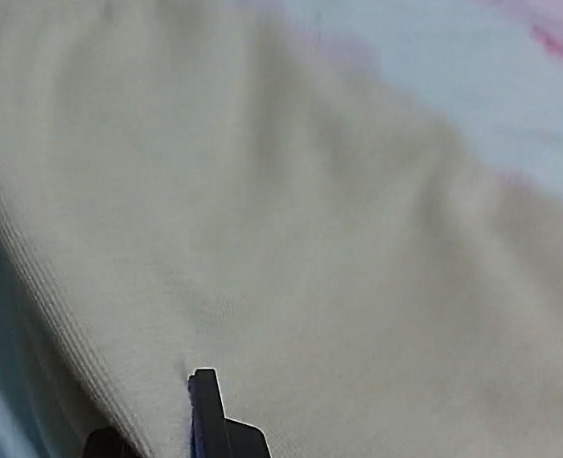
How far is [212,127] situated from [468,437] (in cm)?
15.3

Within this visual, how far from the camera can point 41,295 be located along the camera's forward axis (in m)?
0.12

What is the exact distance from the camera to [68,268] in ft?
0.42

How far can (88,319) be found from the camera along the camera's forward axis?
0.381 feet

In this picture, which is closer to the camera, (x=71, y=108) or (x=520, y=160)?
(x=71, y=108)

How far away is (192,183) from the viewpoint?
0.18m

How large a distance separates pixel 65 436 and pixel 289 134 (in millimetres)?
145

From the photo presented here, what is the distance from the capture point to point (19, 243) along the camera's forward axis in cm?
12.7

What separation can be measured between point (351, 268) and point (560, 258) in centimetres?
9.6

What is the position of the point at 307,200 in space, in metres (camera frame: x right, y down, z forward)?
(0.010, -0.011, 0.189)

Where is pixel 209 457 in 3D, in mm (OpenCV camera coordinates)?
(-12, 43, 86)

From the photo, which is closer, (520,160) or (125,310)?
(125,310)

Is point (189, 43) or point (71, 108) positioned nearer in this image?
point (71, 108)

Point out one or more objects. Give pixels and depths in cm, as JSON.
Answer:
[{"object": "pants", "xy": [325, 221], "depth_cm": 18.5}]

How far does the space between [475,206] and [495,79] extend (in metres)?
0.18

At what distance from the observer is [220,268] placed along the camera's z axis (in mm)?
161

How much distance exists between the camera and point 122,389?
4.04 inches

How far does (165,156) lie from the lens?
185 mm
